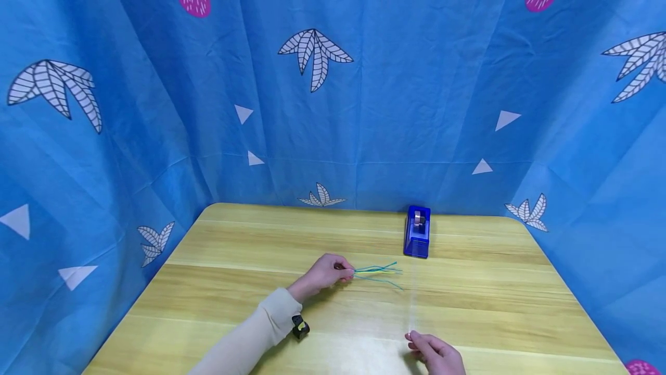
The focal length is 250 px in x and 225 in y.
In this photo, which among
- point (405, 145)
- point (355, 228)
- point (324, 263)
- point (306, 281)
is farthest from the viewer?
point (355, 228)

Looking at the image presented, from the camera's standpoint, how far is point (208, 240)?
0.732 metres

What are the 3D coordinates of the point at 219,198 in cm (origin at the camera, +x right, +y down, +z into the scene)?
(-37.3, 4.1, 85.0)

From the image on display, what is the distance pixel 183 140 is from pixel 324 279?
56.1cm

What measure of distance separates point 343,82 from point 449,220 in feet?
1.837

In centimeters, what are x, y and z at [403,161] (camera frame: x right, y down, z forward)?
(18.9, -7.5, 65.6)

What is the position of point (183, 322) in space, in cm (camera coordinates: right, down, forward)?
(-31.4, 32.1, 54.0)

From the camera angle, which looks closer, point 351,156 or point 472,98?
point 472,98

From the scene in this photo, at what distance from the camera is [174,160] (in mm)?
705

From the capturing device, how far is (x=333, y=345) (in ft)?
1.665

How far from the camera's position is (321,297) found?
585 mm

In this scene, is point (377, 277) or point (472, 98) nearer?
point (472, 98)

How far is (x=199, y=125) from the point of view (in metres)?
0.673

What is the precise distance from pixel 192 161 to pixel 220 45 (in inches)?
14.38

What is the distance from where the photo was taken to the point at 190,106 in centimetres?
63.5

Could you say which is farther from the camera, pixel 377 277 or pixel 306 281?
pixel 377 277

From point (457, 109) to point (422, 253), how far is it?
1.278 feet

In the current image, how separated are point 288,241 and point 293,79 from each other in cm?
47.2

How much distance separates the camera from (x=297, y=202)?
2.644 feet

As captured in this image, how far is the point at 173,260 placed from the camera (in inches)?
26.32

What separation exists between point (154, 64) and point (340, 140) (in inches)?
18.06

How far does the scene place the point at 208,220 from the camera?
2.600 ft

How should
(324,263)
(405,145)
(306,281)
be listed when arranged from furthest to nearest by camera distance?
(405,145) > (324,263) > (306,281)
